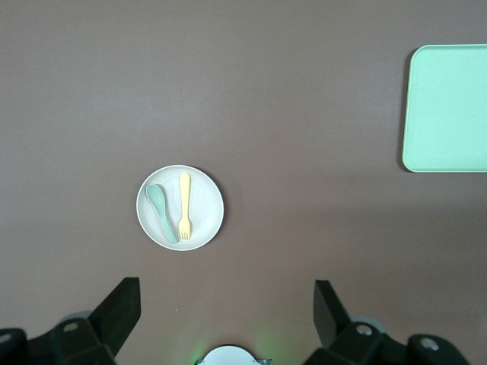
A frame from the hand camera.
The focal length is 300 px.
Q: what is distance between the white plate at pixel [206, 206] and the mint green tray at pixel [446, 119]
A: about 55.7 cm
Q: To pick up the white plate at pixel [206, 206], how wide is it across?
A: about 20.0 cm
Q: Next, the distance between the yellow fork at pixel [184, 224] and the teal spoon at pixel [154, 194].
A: about 9.7 cm
